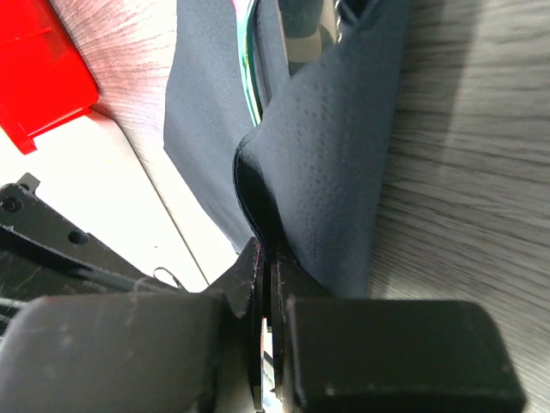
**Question:** If you stretched a string from the point at (23,120) straight to the paper napkin at (335,156), how long would it be?
**Answer:** 27.6 centimeters

**Question:** depth from camera for the point at (23,120)
**Answer:** 25.4 centimeters

**Question:** From the point at (251,132), how far is the point at (407,243)?
**Answer:** 6.0 centimeters

